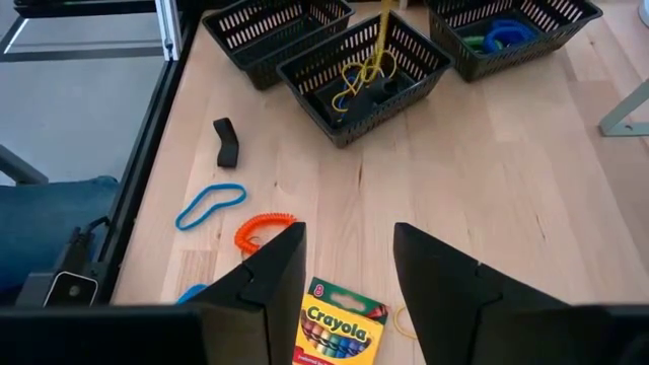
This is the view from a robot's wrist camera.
What is the separation between the fingertips and the crayon box near [339, 330], in inches? -> about 7.3 in
